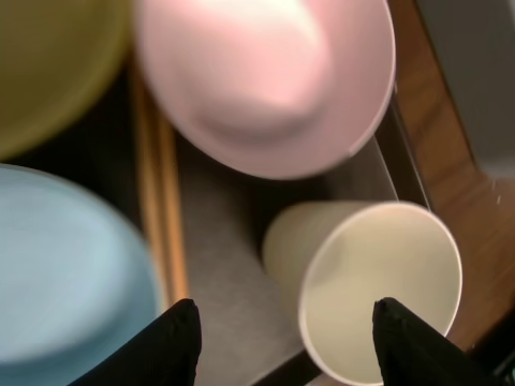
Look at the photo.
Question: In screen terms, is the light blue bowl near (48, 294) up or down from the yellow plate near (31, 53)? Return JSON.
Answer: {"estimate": "down"}

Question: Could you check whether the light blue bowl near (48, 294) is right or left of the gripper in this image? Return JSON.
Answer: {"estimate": "left"}

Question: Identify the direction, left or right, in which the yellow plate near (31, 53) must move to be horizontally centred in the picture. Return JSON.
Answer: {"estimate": "right"}

